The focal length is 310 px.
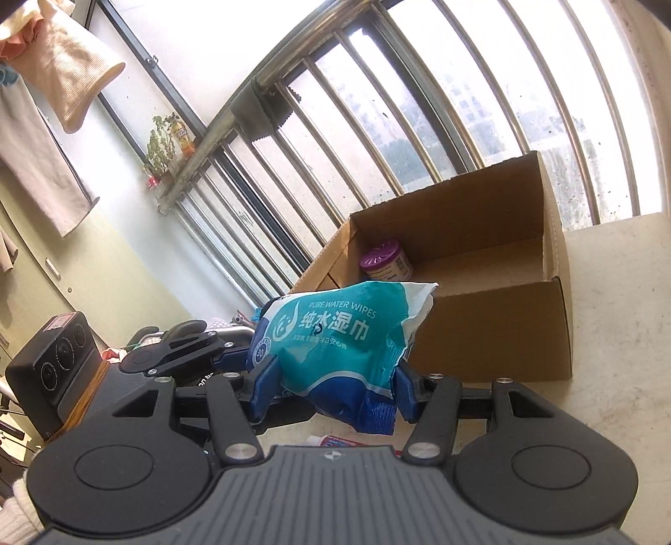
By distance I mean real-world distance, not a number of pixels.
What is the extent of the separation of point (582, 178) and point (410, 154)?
1.499ft

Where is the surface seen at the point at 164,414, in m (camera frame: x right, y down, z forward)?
(-0.042, 0.032, 0.063)

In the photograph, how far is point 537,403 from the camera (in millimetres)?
68

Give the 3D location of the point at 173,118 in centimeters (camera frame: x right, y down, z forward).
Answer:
(-71.3, -72.5, 108.5)

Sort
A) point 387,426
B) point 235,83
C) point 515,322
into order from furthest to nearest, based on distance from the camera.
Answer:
point 235,83 → point 515,322 → point 387,426

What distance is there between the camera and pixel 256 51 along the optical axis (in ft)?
2.557

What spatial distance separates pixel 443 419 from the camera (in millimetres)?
67

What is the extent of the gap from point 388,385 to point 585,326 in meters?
0.236

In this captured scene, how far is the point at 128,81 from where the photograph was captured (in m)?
1.027

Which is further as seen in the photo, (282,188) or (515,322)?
(282,188)

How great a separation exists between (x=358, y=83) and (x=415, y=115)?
169 millimetres

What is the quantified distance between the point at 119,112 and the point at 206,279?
1.079 m

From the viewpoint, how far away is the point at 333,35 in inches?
22.84

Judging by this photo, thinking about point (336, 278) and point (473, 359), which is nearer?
point (473, 359)

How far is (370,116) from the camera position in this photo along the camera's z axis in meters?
0.740

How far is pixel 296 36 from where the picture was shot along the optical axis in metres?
0.601

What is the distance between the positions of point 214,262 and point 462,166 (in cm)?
131.5

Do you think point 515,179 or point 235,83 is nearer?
point 515,179

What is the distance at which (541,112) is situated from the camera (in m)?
0.503

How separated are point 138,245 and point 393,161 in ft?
4.055

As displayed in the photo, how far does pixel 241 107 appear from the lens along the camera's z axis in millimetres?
806

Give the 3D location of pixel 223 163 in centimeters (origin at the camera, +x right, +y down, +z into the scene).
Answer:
(-43.9, -47.1, 109.3)

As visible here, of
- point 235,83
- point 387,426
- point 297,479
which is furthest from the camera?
point 235,83
